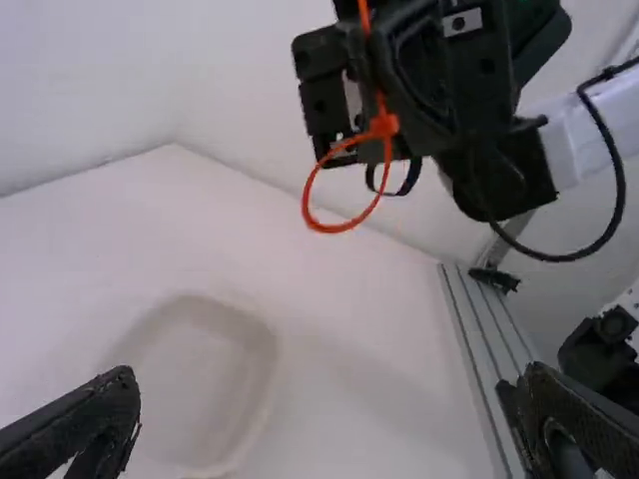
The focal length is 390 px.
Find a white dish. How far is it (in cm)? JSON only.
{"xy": [199, 368], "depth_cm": 38.1}
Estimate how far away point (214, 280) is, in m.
0.518
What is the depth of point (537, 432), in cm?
8.6
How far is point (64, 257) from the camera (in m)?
0.442
